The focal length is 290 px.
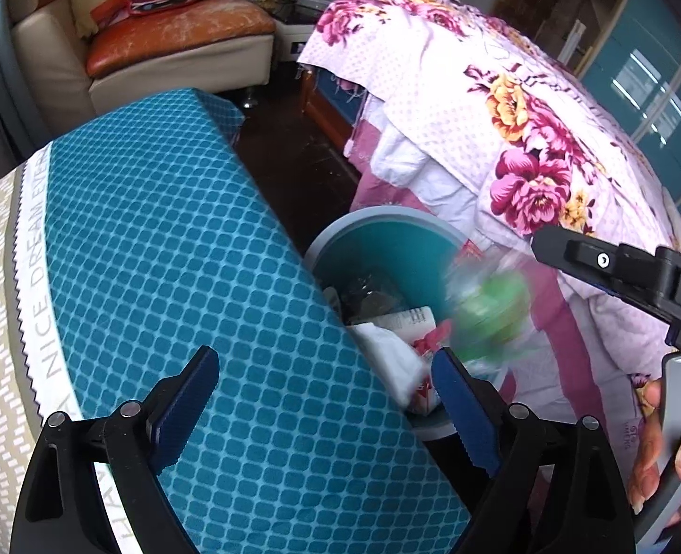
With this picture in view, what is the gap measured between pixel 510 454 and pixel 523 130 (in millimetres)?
362

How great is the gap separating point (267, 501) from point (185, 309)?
0.126 metres

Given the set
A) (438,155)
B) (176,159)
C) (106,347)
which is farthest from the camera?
(438,155)

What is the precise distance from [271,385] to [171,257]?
0.108 m

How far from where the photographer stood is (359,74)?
1.465 feet

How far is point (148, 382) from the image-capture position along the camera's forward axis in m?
0.136

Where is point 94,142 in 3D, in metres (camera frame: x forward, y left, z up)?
(0.199, 0.258, 0.144)

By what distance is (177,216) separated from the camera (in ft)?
0.611

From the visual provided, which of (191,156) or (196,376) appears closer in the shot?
(196,376)

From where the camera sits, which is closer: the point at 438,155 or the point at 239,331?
the point at 239,331

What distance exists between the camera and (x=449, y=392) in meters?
0.096

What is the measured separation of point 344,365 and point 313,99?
2.577 feet

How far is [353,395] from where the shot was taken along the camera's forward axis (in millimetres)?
163

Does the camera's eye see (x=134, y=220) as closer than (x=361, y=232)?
Yes

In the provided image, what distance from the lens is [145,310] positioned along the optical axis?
15.3 centimetres

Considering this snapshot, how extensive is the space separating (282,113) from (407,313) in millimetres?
1075

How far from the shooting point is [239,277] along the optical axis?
0.178 metres

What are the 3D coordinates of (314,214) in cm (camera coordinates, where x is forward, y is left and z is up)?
(86.9, 7.7, 19.0)

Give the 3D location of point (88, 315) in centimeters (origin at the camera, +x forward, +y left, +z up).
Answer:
(13.9, 16.8, -2.7)

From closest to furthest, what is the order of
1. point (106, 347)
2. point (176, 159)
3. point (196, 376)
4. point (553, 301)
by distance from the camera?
point (196, 376), point (106, 347), point (176, 159), point (553, 301)

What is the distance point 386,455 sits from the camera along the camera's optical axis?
150 millimetres

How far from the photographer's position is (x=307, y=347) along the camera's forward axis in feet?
0.554

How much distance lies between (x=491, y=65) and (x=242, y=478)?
0.544 meters
